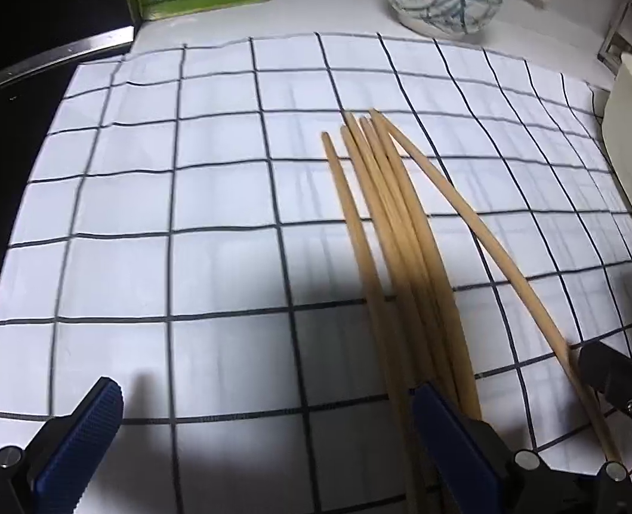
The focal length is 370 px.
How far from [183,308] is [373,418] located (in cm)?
8.4

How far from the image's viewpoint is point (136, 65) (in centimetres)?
20.4

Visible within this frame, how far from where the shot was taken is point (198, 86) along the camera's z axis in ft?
0.66

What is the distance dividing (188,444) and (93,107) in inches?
7.81

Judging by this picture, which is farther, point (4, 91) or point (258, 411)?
point (4, 91)

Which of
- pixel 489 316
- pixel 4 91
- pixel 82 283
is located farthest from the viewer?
pixel 4 91

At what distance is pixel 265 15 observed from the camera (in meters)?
0.28

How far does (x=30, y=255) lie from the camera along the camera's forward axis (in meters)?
0.13

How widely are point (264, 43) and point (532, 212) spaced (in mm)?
203

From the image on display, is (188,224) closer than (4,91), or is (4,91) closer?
(188,224)

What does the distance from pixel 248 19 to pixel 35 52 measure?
0.683 feet

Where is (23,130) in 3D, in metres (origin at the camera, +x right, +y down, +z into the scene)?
(-0.207, -0.098, 0.191)

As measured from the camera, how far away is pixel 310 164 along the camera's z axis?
181mm

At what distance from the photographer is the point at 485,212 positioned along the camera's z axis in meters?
0.18

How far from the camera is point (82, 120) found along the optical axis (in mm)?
176

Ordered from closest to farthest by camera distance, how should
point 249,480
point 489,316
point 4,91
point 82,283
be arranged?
point 249,480 → point 82,283 → point 489,316 → point 4,91

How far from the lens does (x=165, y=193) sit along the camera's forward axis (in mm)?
161

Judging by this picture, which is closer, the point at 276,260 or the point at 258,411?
the point at 258,411

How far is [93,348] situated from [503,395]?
0.549 ft

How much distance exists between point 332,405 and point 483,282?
0.295 feet

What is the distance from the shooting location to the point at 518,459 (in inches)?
2.62

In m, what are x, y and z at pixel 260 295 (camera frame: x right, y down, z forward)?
(-0.022, 0.015, 0.142)

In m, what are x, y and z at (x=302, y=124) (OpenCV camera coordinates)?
(-0.006, -0.074, 0.195)
